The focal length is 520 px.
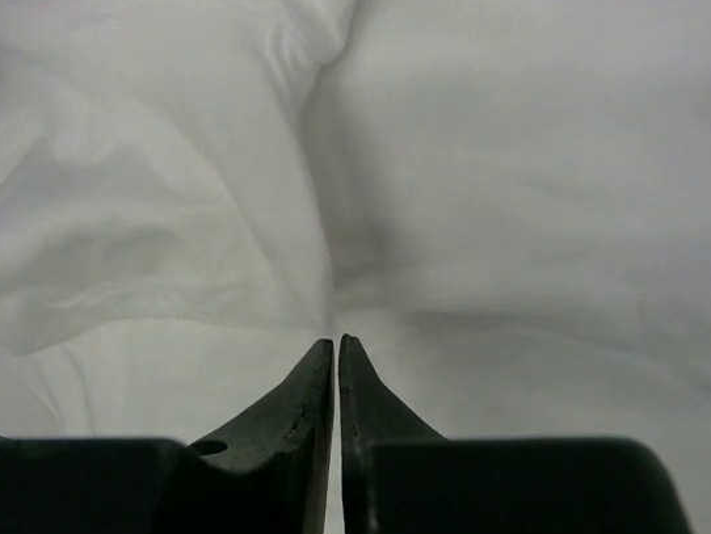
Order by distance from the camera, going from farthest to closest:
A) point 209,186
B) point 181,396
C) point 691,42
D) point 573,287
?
1. point 181,396
2. point 209,186
3. point 573,287
4. point 691,42

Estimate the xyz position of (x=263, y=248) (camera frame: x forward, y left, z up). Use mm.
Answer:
(178, 32, 6)

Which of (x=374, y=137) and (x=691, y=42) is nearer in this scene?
(x=691, y=42)

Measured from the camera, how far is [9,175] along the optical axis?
0.210m

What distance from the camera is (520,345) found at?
161 millimetres

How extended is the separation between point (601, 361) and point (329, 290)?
88 millimetres

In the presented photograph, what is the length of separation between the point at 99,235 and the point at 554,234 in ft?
0.512

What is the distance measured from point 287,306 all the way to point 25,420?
210mm

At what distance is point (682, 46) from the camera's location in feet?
0.402

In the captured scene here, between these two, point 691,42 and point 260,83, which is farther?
point 260,83

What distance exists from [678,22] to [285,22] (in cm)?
10.1

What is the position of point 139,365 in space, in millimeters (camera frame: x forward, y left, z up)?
(229, 96, -44)

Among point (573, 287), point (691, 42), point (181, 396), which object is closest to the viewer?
point (691, 42)

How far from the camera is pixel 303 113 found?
0.534ft

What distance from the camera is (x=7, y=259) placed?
191mm

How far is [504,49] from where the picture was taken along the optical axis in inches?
5.44

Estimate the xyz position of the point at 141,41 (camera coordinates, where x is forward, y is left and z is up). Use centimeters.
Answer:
(17.3, 7.1, 7.5)

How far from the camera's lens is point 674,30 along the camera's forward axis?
12.2 cm

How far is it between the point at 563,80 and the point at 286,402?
4.19 inches

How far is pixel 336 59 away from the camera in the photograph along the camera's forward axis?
156mm

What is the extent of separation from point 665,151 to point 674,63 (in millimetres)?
21

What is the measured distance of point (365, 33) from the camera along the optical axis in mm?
151
